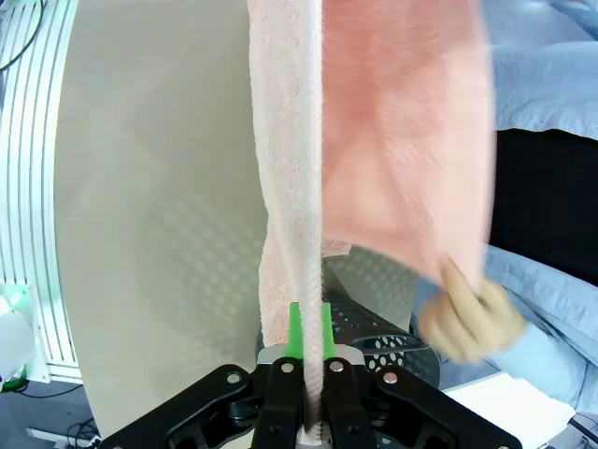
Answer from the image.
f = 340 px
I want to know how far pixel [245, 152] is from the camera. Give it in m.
In this image, the depth of pixel [245, 152] is roughly 0.454 meters.

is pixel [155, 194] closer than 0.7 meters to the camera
yes

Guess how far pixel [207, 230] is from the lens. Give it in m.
The depth of pixel [207, 230] is 0.462 meters.

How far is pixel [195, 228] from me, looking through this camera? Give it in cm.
The camera sees pixel [195, 228] at a depth of 45.7 centimeters.

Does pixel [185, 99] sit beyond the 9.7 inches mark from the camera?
yes

